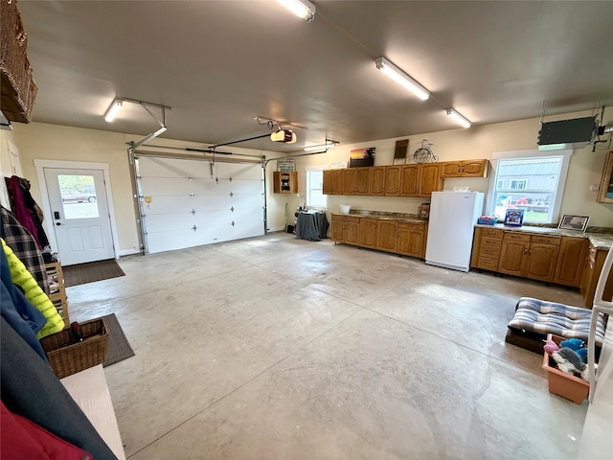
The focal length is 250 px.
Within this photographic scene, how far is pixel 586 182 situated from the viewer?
12.6 ft

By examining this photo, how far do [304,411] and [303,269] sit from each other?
303 cm

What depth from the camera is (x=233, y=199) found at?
7348 millimetres

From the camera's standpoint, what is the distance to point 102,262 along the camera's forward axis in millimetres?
5293

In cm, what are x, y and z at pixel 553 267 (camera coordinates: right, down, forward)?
(381, 58, 385)

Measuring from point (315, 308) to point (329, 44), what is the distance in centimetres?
284

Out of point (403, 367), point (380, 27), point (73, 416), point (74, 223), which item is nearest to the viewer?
point (73, 416)

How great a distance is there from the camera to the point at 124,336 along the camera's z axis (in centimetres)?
269

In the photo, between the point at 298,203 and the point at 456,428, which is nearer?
the point at 456,428

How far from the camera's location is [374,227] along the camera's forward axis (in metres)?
5.99

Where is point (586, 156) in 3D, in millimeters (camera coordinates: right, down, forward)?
(4293, -1123, 3814)

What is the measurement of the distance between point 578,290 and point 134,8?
20.4 ft

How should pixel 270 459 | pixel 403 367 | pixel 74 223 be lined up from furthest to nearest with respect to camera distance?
1. pixel 74 223
2. pixel 403 367
3. pixel 270 459

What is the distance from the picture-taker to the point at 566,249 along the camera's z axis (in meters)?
3.70

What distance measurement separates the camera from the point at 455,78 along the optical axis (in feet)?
8.85

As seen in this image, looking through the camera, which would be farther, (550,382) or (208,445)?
(550,382)

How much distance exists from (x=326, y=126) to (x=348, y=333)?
380 cm

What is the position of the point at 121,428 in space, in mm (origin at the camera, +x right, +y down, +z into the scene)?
(-1236, 1326, 1660)

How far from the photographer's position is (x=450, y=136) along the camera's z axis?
5094 millimetres

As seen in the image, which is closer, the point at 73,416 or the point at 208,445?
the point at 73,416

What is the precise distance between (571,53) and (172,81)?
12.7 feet

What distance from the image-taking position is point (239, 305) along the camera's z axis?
11.0 ft

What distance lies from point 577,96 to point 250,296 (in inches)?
198
